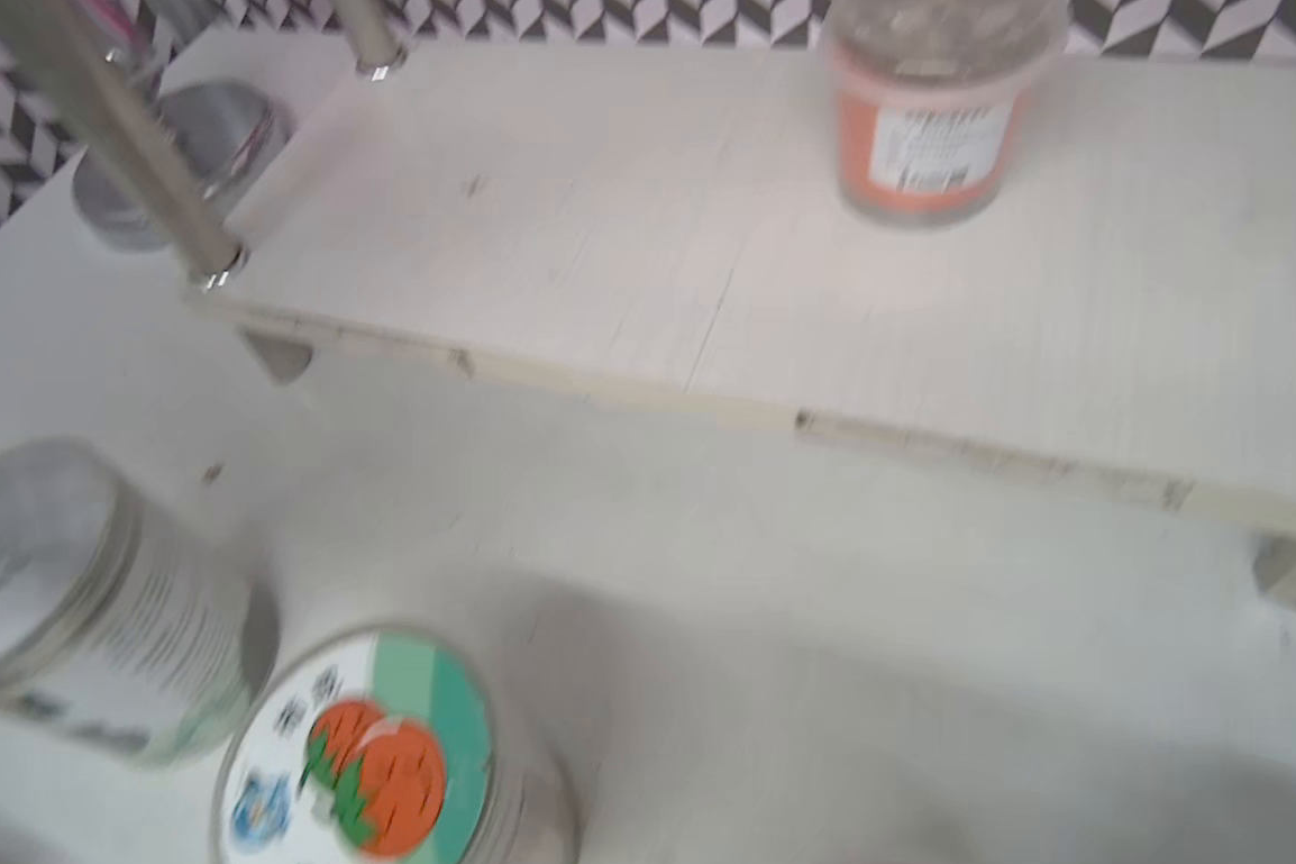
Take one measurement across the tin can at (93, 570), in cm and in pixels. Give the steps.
True size ≈ 8.2 cm
Edge pixels: (39, 723), (126, 481)
Size in pixels = √((126 − 39)² + (723 − 481)²) = 257 px
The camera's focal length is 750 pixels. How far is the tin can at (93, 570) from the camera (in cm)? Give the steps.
Distance = focal length × true size ÷ size in pixels = 750 × 8.2 ÷ 257 = 23.9 cm
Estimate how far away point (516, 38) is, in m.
0.568
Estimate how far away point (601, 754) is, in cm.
27.2
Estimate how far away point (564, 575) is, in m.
0.311
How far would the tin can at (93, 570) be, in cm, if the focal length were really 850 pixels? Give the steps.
Distance = focal length × true size ÷ size in pixels = 850 × 8.2 ÷ 257 = 27.1 cm
